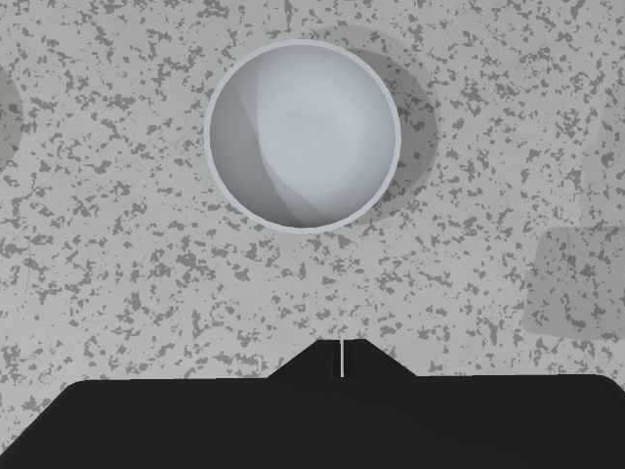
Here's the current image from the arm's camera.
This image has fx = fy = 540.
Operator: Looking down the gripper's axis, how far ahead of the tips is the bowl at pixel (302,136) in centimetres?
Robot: 16.1 cm
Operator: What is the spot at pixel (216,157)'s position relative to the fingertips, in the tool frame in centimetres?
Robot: 6.3 cm to the left / 4.8 cm up / 13.2 cm forward
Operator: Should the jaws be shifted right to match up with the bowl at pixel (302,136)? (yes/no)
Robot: no
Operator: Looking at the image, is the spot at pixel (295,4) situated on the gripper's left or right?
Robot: left
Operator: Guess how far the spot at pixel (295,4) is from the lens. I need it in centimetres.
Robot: 30.7 cm
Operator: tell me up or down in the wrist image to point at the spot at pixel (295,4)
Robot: up
